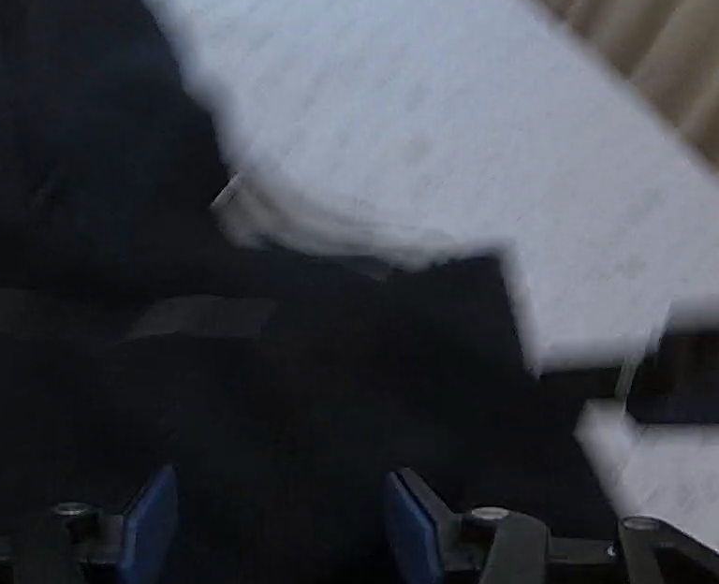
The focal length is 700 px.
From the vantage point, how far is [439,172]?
435 mm

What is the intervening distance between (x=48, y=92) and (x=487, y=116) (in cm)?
36.6

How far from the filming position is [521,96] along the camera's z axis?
0.635m

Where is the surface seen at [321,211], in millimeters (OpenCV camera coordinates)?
(-19, -40, 344)

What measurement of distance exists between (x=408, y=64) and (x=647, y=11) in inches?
52.68

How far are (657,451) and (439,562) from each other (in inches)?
10.21

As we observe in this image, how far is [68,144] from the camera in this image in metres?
0.262

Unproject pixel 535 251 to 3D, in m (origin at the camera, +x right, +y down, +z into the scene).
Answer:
(0.108, -0.025, 0.415)

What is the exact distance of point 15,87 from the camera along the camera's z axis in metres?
0.270

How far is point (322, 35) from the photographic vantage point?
528 mm

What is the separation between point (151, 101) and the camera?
11.62 inches

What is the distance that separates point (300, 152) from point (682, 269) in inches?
12.69

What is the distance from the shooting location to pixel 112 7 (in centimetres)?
33.5

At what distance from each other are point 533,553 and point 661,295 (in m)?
0.416

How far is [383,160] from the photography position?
41.4 cm

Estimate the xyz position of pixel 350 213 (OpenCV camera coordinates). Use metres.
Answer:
(-0.004, -0.040, 0.356)

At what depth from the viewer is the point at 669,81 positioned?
153.5 centimetres

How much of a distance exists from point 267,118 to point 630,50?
1551 millimetres
